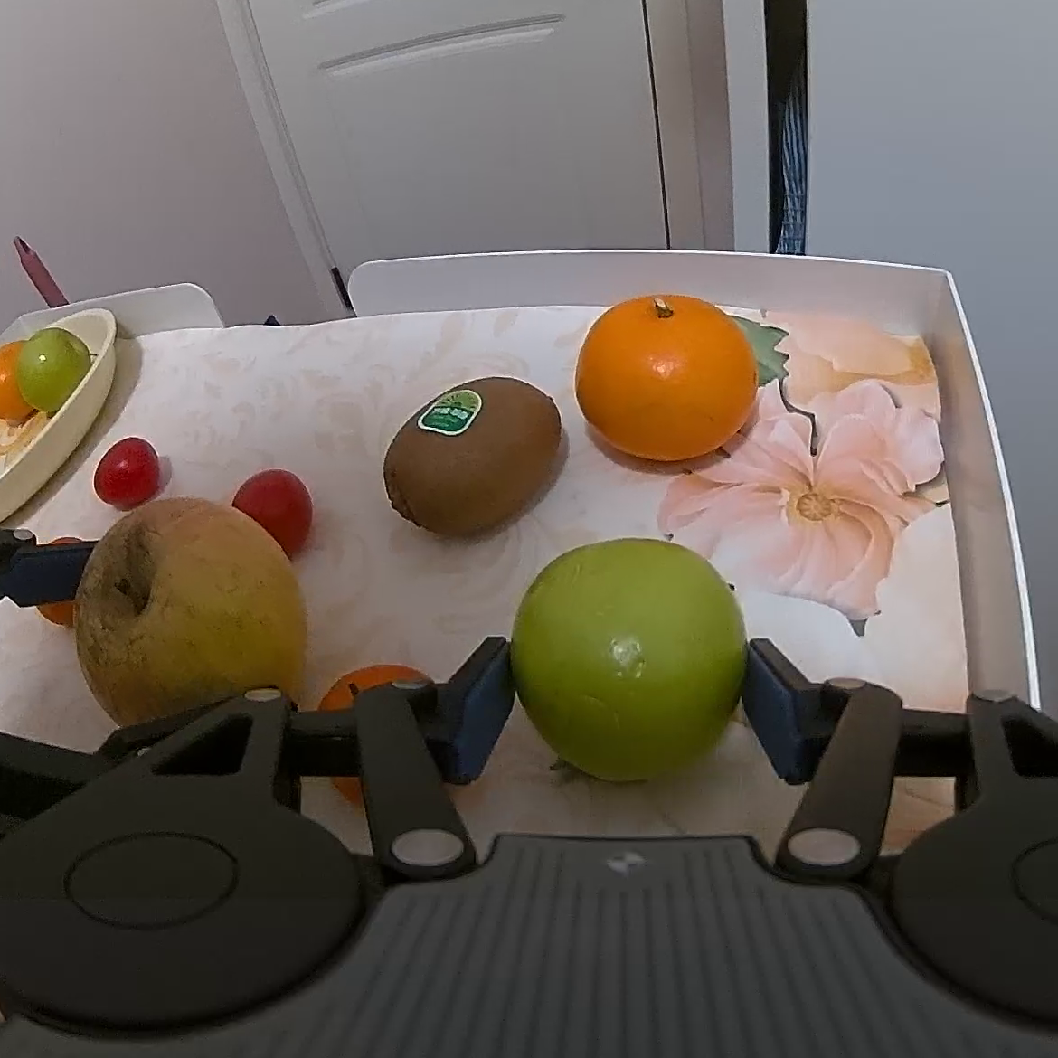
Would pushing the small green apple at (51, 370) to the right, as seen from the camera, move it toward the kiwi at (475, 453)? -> yes
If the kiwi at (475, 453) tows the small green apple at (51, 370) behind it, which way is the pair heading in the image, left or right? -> right
